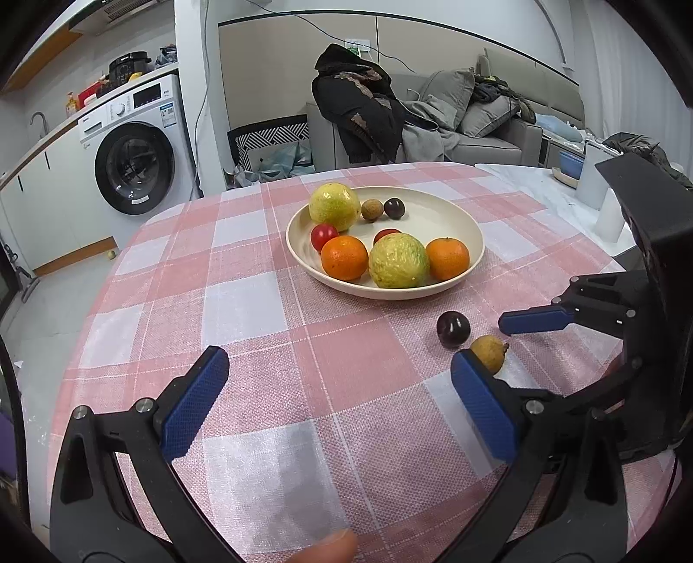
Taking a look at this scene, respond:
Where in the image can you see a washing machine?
(134, 169)

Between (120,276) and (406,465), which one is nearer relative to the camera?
(406,465)

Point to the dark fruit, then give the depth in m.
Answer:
[453,329], 0.163 m

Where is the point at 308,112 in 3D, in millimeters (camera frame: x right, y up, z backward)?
(-199, 1026, -1483)

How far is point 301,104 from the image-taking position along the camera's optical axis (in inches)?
61.61

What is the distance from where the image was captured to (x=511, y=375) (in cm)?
14.7

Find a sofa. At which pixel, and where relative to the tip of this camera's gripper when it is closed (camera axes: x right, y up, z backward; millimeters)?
(488,151), offset (817, 698, -1062)

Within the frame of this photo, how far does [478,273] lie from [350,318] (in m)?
0.133

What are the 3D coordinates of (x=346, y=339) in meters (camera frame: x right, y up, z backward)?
(0.005, -0.048, -0.186)

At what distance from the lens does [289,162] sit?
163.6cm

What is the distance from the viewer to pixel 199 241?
0.307 metres

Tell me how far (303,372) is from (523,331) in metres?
0.163

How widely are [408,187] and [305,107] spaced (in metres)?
1.591

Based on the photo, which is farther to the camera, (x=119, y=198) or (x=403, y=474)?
(x=119, y=198)

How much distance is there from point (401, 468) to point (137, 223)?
1509 mm

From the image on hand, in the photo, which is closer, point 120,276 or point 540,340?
point 540,340

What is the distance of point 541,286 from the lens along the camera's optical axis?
210 mm

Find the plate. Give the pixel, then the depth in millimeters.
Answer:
[433, 217], 304 millimeters

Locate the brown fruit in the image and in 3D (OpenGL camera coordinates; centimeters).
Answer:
(490, 353), at (9.2, -5.0, -13.9)

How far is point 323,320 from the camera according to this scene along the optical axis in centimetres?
20.1

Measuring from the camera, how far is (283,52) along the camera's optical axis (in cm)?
130.3

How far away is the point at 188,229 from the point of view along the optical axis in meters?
0.337
